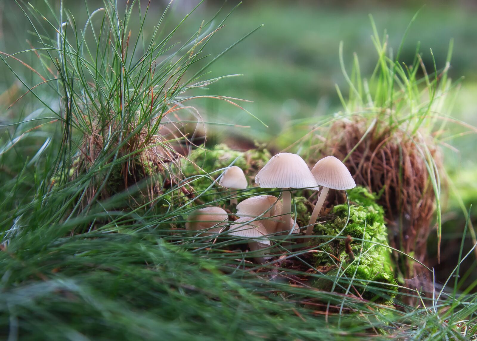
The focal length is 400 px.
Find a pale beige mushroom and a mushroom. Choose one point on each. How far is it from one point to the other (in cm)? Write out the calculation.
Pale beige mushroom: at (286, 178), depth ≈ 18.8 cm
Mushroom: at (329, 180), depth ≈ 19.6 cm
Gap in the image plane ≈ 2.3 cm
Depth gap = 19.6 - 18.8 = 0.8 cm
Straight-line distance = √(gap in the image plane² + depth gap²) = √(2.3² + 0.8²) = 2.4 cm
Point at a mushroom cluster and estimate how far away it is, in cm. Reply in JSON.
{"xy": [270, 207], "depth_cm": 19.7}
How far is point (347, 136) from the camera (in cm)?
27.7
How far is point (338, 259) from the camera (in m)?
0.198
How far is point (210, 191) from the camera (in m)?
0.246
